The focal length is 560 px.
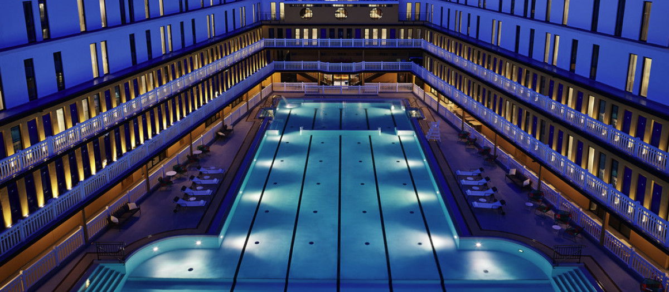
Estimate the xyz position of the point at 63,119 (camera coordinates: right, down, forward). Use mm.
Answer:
(-10606, -1027, 21953)

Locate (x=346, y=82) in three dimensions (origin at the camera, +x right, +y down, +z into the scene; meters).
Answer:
(1.10, -5.89, 51.44)

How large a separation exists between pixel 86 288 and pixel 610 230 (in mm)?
19959

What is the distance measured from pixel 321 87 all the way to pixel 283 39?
5.29 metres

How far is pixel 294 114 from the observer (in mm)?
42375

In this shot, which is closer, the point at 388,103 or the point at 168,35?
the point at 168,35

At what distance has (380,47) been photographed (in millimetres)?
48188

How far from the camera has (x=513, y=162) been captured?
98.0 ft

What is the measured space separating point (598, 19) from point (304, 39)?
28.9 metres

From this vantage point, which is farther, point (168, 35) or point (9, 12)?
point (168, 35)

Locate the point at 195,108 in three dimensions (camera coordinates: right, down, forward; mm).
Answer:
(-8519, -2288, 34312)

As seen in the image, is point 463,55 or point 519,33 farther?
point 463,55

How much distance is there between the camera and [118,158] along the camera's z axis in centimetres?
2569

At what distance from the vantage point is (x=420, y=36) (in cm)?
4953

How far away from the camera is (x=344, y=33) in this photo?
50.2 meters

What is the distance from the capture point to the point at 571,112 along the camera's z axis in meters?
23.8

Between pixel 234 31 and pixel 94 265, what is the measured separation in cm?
2548

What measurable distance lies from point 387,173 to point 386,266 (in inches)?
399

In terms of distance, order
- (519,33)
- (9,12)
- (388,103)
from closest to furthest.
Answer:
(9,12), (519,33), (388,103)

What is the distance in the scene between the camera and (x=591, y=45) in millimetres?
23594

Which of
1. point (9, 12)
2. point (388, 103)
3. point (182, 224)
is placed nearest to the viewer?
point (9, 12)

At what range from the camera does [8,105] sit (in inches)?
752

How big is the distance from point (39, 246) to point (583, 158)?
72.6 ft
